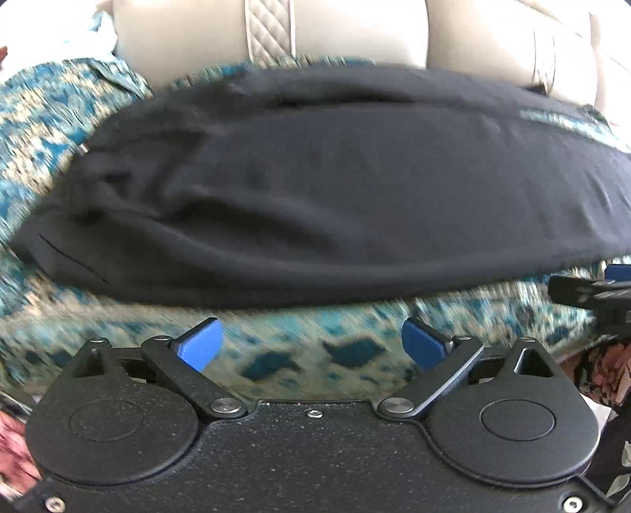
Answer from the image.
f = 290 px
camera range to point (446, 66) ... 52.6 cm
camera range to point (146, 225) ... 18.7 cm
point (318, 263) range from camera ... 19.4 cm
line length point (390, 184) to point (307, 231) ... 7.6 cm
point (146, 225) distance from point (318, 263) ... 12.6 cm
